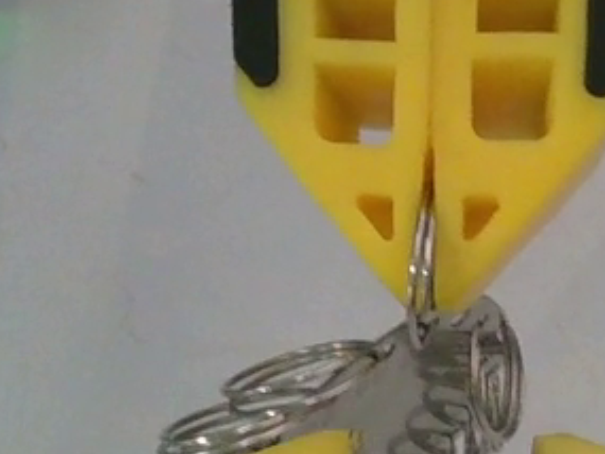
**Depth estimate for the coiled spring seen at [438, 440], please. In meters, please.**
0.11 m

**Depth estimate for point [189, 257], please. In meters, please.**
0.35 m

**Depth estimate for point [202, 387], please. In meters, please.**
0.31 m

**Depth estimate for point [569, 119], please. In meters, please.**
0.10 m

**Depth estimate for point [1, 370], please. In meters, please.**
0.29 m

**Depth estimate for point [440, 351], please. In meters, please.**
0.11 m

